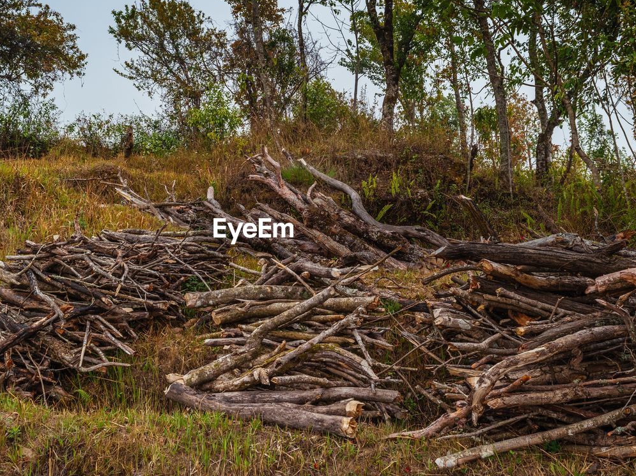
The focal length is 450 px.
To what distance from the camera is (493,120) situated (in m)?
9.37

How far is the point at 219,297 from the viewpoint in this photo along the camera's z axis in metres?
5.01

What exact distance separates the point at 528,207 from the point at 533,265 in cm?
587

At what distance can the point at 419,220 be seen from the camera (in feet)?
30.2

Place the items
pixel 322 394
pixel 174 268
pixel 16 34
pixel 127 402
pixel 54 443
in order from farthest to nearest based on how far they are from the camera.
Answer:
pixel 16 34 → pixel 174 268 → pixel 127 402 → pixel 322 394 → pixel 54 443

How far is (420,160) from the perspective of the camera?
9.93 metres

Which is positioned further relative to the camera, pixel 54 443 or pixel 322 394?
pixel 322 394

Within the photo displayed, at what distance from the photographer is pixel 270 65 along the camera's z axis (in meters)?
16.7

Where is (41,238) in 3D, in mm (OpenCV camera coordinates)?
(-4300, 1, 7037)

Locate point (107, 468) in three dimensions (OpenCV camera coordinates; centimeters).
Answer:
(-145, 158, 315)

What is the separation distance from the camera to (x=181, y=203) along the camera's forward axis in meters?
8.01

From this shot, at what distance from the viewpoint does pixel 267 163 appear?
995 cm

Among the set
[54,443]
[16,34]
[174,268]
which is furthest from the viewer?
[16,34]

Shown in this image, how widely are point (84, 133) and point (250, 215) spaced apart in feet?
29.9

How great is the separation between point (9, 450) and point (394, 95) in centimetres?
1189

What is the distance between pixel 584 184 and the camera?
334 inches

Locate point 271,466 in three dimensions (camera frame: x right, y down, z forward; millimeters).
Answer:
(-320, 1588, 3178)

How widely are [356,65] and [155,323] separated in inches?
685

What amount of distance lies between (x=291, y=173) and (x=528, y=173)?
536cm

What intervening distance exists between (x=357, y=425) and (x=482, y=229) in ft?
18.7

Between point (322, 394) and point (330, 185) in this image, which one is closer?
point (322, 394)

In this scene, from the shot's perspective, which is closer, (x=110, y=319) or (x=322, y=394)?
(x=322, y=394)

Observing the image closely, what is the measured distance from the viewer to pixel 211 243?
278 inches
